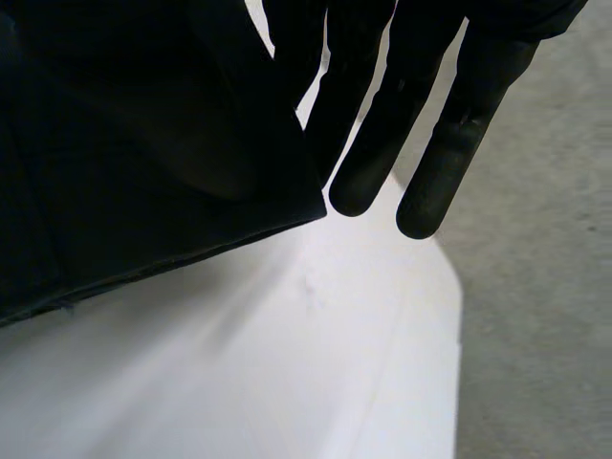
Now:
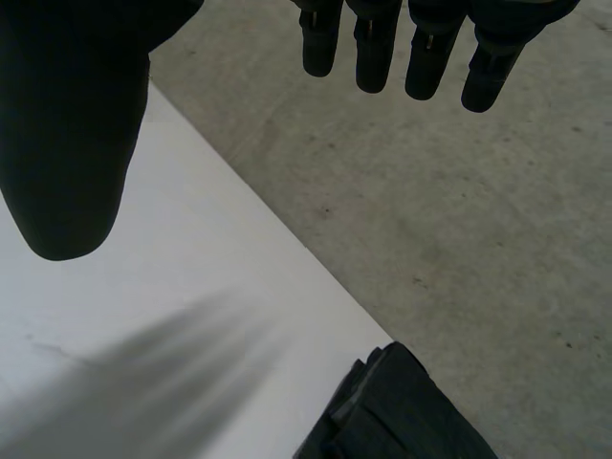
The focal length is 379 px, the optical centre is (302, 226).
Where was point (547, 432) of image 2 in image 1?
[535, 303]
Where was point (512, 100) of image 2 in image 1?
out of view
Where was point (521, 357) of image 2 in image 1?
[536, 232]
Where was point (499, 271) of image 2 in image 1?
[546, 138]
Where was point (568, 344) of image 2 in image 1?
[592, 228]
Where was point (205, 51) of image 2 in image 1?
out of view
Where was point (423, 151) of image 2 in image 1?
out of view
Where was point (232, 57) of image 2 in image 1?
out of view
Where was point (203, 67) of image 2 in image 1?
out of view
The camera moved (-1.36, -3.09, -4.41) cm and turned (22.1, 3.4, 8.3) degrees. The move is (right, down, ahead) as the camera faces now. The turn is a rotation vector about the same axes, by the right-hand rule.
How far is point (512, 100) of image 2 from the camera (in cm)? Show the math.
In image 1: out of view, so can't triangulate
Estimated depth ≈ 59.0 cm
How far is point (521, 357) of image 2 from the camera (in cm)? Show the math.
In image 1: (536, 232)
Lens distortion: small
Without the rotation = (536, 232) rotated by (-22.1, -3.4, -8.3) degrees = (529, 348)
Shift in y = 348 − 357 = -9 px, too small to triangulate
Estimated depth ≈ 61.9 cm
